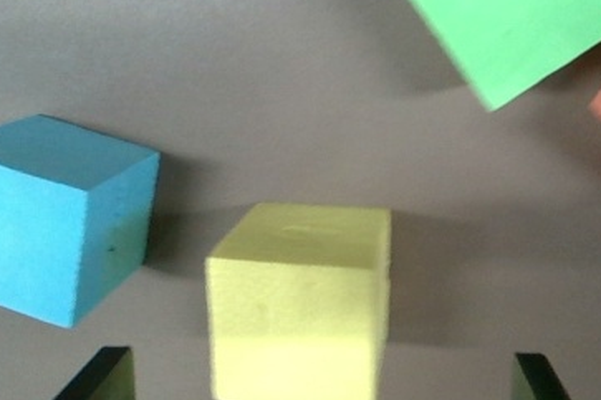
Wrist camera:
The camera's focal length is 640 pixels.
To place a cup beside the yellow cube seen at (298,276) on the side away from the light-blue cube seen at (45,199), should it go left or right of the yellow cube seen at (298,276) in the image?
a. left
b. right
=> b
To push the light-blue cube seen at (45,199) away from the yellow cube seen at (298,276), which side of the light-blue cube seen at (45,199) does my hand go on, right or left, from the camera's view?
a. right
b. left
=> a
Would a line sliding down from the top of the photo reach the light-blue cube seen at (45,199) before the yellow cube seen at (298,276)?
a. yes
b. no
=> a
